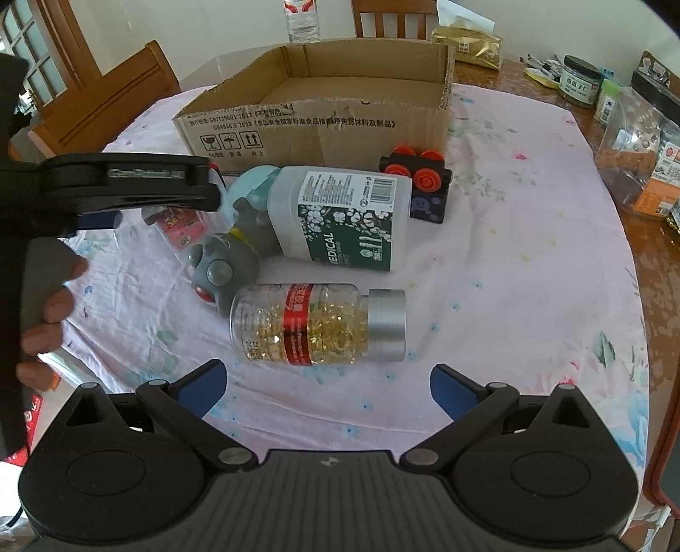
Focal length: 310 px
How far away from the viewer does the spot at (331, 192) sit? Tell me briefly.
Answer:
6.7 in.
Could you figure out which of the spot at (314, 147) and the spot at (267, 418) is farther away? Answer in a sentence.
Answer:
The spot at (314, 147) is more distant.
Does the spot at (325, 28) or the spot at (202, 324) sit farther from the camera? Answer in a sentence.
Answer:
The spot at (325, 28) is more distant.
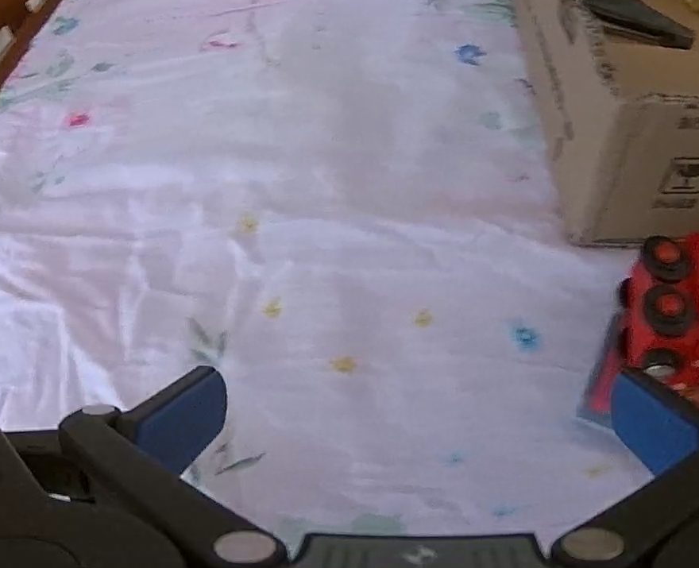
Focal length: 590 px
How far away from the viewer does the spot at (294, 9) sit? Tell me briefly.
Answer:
13.1 in.
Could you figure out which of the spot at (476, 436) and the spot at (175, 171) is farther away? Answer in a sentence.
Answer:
The spot at (175, 171) is more distant.
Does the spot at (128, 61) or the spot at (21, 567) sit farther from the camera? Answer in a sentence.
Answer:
The spot at (128, 61) is more distant.
